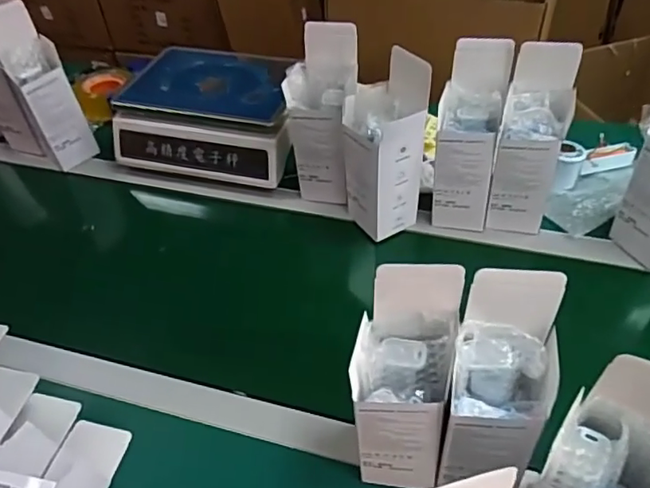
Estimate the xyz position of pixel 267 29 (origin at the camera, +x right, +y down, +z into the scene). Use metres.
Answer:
(-0.187, -0.697, 1.807)

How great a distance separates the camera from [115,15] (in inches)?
63.49

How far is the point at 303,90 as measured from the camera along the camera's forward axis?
0.74 metres

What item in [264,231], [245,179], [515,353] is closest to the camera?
[515,353]

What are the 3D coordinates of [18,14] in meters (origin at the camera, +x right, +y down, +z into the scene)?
(-0.451, -0.337, 0.820)

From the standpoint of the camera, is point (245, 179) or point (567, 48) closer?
point (567, 48)

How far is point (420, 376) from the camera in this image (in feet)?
1.52

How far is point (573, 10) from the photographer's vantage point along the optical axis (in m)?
1.83

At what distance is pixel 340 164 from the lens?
2.518 feet

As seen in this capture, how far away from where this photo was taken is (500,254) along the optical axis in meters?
0.82

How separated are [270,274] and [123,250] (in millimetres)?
321

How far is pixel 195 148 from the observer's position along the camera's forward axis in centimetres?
85.0

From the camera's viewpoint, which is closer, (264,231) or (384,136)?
(384,136)

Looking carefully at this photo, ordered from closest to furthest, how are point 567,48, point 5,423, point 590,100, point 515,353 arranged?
1. point 515,353
2. point 5,423
3. point 567,48
4. point 590,100

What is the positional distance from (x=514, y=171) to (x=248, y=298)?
727 mm

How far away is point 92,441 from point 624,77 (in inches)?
74.22

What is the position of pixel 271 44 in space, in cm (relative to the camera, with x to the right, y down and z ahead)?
(-17.8, -66.2, 184.5)

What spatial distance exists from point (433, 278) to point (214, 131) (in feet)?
1.71

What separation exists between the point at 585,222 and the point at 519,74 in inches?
8.95

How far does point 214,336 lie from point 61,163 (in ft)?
1.66

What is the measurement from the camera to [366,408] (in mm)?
452

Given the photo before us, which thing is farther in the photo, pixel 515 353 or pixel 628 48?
pixel 628 48

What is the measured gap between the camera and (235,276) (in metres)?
1.24
